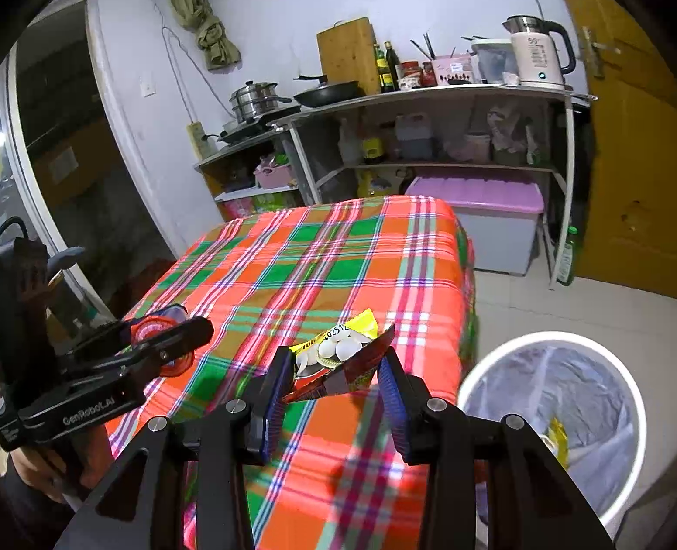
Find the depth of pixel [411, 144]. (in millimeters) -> approximately 1044mm
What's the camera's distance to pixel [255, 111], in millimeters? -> approximately 1105mm
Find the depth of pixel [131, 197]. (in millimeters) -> approximately 2103mm
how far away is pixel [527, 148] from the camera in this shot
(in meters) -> approximately 0.777m
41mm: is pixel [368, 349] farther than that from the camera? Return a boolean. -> true
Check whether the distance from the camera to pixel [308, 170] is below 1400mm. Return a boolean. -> true
